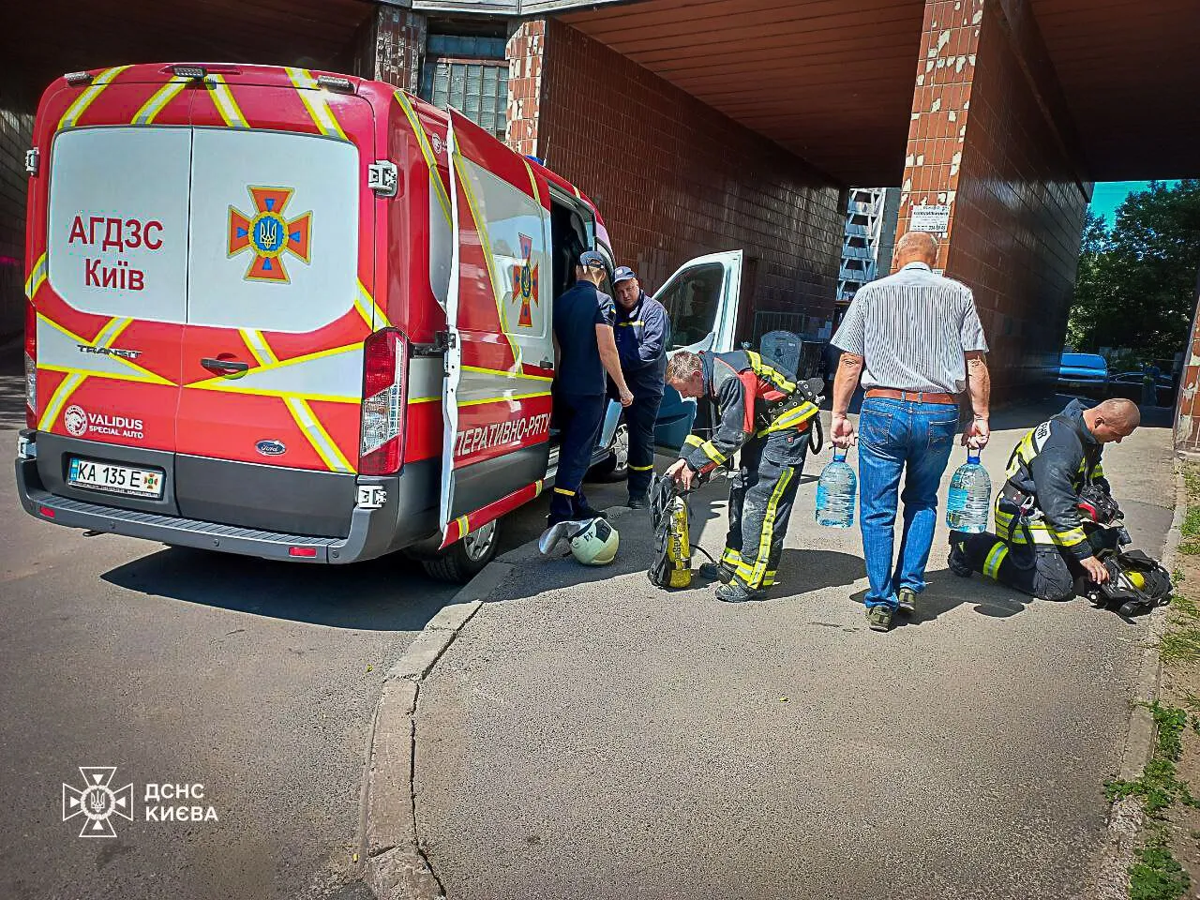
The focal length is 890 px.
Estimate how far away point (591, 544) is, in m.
5.256
